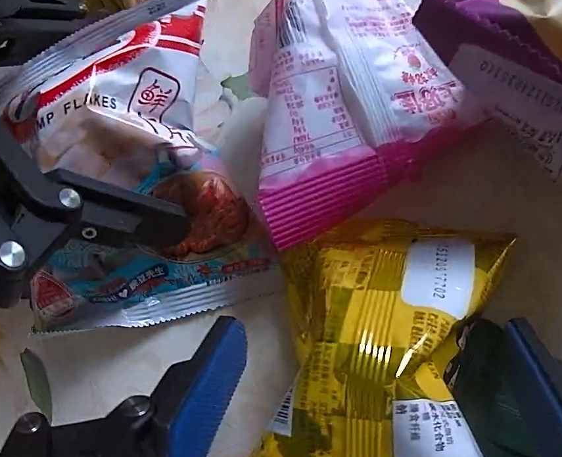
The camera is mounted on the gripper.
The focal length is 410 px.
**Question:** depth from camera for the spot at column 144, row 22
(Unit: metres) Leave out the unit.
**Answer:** 0.129

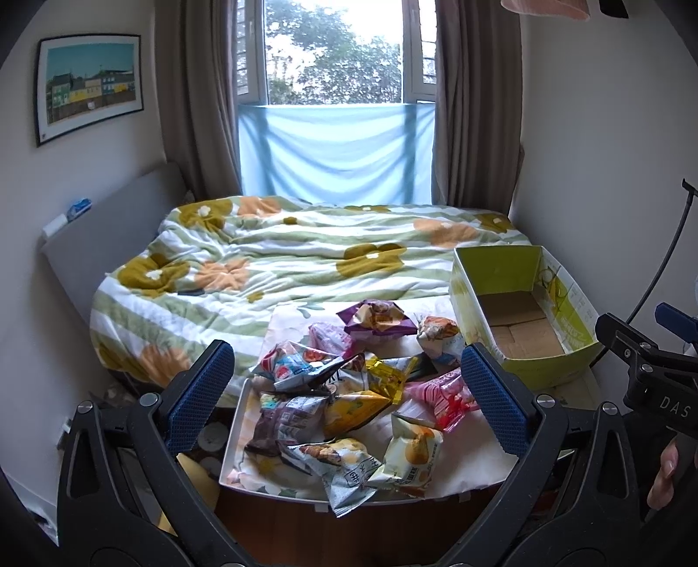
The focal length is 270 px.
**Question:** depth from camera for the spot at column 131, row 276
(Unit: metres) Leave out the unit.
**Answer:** 0.872

